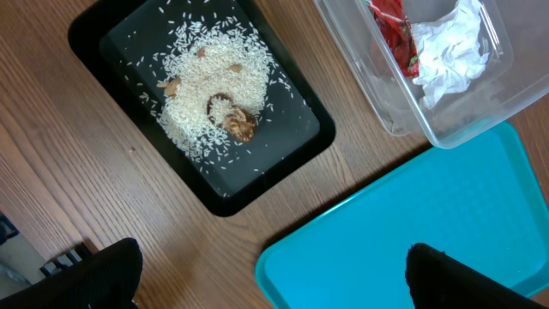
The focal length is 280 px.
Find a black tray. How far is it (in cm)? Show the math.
Pixel: (292, 137)
Opposite edges: (143, 132), (269, 26)
Size in the image = √((269 - 143)² + (132 - 26)²) = 165 px
Actual size ≈ 19.9 cm
Distance from the camera = focal length · actual size / size in the image = 280 · 19.9 / 165 = 33.8 cm
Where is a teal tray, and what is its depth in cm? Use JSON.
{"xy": [458, 202], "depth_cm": 40.6}
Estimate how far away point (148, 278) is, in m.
0.393
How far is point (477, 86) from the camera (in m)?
0.353
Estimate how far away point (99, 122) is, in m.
0.342
